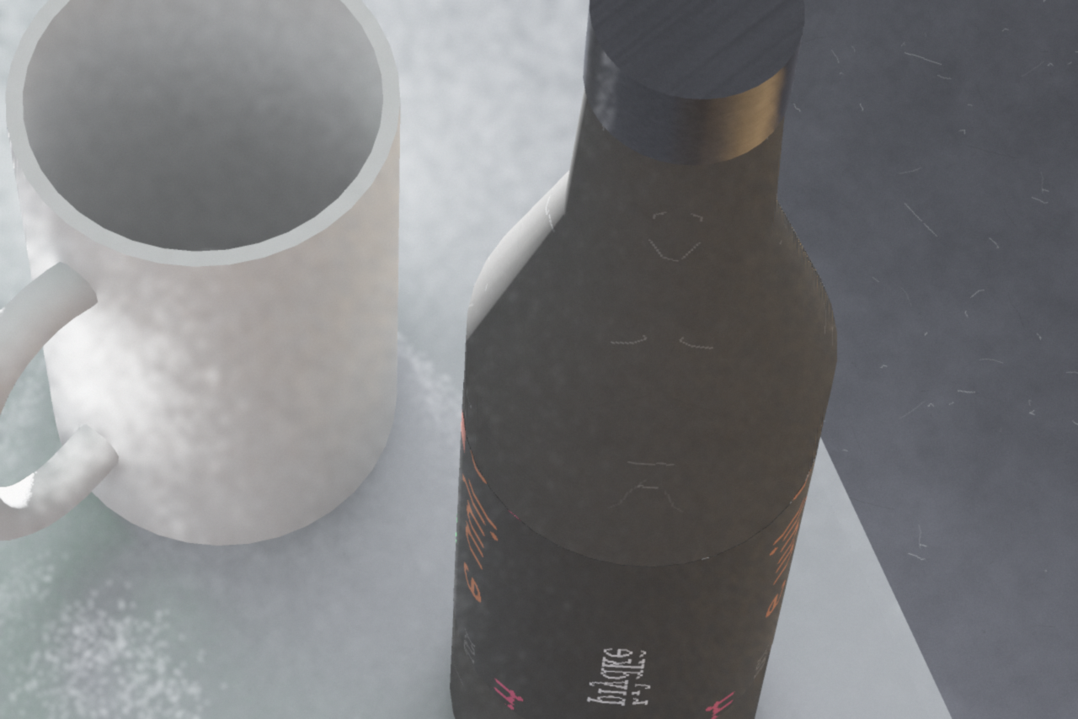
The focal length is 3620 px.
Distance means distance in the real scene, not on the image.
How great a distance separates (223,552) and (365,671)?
0.038 m

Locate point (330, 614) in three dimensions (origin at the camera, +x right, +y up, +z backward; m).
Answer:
(-0.041, -0.050, -0.709)

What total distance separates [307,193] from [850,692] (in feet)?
0.475

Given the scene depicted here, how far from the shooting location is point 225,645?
2.311ft

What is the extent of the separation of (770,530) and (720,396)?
0.047 metres

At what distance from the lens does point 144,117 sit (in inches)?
27.31

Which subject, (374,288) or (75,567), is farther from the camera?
(75,567)

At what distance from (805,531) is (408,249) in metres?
0.102

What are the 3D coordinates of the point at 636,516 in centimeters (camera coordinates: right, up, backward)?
(1.5, -2.5, -57.3)

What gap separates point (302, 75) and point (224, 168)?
44 millimetres

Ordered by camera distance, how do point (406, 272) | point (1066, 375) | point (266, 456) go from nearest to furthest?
point (266, 456) → point (406, 272) → point (1066, 375)

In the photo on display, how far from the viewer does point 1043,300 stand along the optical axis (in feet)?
6.873

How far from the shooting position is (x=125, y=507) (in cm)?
71.2

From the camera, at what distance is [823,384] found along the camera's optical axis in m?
0.576

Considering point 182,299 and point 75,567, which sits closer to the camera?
point 182,299

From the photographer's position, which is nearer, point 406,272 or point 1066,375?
point 406,272

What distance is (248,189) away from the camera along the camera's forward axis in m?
0.723

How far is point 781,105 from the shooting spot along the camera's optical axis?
50.9cm

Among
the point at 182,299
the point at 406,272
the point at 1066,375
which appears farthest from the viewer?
the point at 1066,375

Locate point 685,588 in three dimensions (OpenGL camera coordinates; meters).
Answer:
(0.024, -0.038, -0.598)

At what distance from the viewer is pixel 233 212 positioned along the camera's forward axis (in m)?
0.731

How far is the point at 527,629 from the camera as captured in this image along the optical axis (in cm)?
62.4

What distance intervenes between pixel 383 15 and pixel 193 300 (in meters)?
0.163
